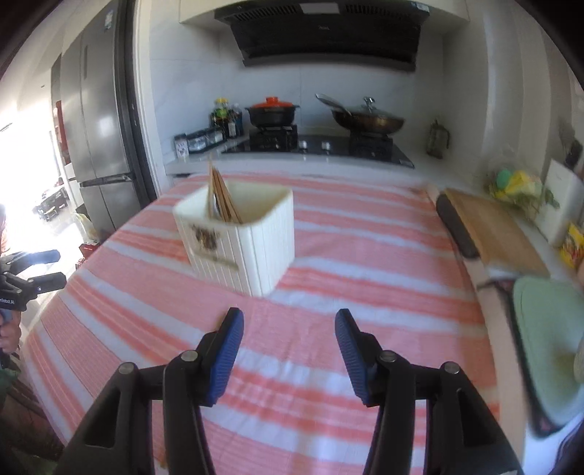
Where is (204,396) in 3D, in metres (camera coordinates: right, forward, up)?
(-0.028, 0.061, -0.049)

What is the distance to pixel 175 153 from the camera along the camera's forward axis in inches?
34.05

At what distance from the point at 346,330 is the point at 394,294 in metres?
0.263

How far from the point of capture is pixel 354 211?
1.709ft

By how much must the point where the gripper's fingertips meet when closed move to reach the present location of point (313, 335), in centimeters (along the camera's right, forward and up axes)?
(3.2, 14.8, -7.2)

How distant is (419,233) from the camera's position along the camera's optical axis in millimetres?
442

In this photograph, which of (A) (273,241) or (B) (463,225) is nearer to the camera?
(A) (273,241)

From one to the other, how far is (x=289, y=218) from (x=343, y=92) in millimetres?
1039

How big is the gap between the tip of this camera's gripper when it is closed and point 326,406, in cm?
15.6

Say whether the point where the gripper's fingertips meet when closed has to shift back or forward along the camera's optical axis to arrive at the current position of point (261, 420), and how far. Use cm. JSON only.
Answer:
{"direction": "forward", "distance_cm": 6.3}

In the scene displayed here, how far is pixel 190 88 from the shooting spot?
810 millimetres

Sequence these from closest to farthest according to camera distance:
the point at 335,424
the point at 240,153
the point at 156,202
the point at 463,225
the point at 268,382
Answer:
the point at 335,424
the point at 268,382
the point at 463,225
the point at 156,202
the point at 240,153

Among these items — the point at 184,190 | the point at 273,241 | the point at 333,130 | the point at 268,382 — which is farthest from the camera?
the point at 333,130

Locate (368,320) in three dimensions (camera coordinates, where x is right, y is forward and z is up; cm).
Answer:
(11.2, 28.8, -9.4)

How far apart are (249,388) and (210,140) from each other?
1057 mm

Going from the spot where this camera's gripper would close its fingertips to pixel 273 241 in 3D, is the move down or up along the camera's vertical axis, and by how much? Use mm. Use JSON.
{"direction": "up", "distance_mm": 51}

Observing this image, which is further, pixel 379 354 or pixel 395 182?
pixel 395 182

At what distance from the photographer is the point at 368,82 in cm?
85.9

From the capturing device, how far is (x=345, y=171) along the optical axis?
2.176 ft

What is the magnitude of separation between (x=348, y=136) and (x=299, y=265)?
1011 millimetres

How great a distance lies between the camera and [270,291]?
0.335 m

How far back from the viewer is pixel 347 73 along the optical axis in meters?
0.864

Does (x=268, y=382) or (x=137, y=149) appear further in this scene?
(x=137, y=149)

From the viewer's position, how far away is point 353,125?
736 millimetres

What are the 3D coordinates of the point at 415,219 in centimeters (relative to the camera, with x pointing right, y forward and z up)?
(31.7, 49.2, 8.3)

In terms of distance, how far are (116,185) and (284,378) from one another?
1.232 metres

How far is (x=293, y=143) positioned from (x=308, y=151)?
140 millimetres
